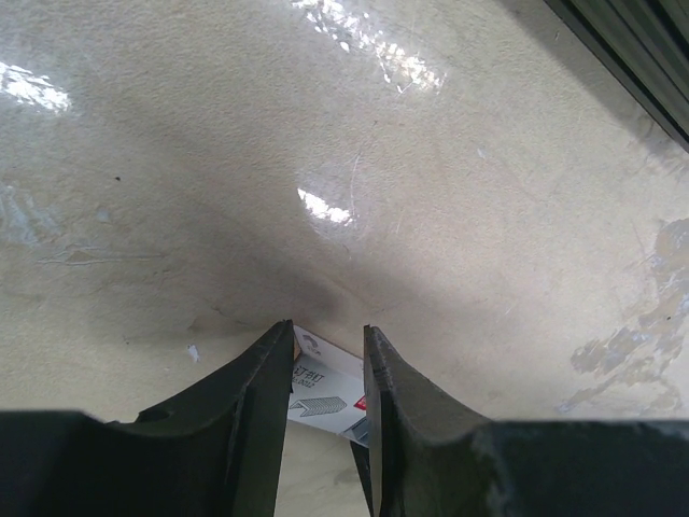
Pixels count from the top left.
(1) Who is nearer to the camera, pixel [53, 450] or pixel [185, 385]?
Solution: pixel [53, 450]
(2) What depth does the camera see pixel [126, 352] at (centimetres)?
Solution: 13.9
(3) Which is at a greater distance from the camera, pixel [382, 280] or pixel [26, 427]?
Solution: pixel [382, 280]
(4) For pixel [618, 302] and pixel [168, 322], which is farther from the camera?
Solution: pixel [618, 302]
